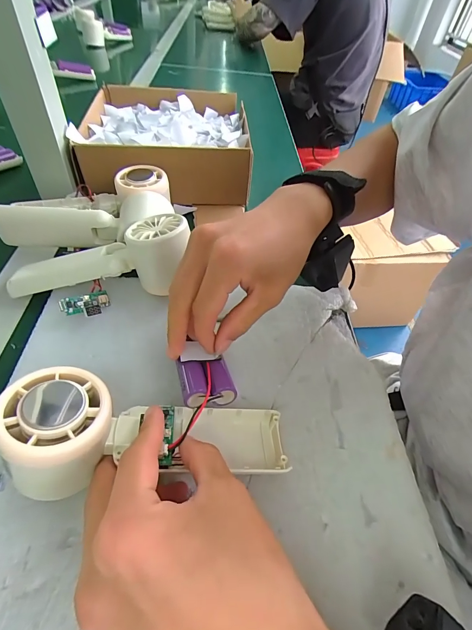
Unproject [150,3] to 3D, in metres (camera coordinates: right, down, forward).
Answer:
(-0.459, -1.659, 1.753)

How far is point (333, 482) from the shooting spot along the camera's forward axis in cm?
21.1

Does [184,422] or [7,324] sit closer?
[184,422]

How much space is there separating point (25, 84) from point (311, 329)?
345mm

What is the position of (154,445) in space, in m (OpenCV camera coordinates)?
(-0.041, 0.065, 0.164)

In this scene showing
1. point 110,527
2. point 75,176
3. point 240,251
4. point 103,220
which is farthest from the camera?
point 75,176

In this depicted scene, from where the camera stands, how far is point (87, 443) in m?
0.167

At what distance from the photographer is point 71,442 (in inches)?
6.42

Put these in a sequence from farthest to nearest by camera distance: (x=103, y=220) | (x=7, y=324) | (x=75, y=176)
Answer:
(x=75, y=176), (x=103, y=220), (x=7, y=324)

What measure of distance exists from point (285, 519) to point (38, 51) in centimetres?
42.9

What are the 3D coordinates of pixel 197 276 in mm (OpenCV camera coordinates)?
(-24, -24, 203)

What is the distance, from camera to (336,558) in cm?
18.7

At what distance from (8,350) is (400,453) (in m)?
0.308

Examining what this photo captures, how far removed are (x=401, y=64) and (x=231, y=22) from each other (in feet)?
2.579

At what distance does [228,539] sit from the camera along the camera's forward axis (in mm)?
131

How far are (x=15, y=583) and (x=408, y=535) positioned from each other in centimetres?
21.8

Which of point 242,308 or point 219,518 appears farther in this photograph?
point 242,308

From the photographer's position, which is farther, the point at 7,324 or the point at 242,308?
the point at 7,324

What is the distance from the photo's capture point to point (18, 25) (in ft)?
0.891

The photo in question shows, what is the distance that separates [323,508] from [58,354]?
0.219 m

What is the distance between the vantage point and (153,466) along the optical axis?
153 mm

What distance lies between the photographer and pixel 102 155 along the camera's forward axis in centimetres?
36.6

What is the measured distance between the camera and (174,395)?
0.243 metres
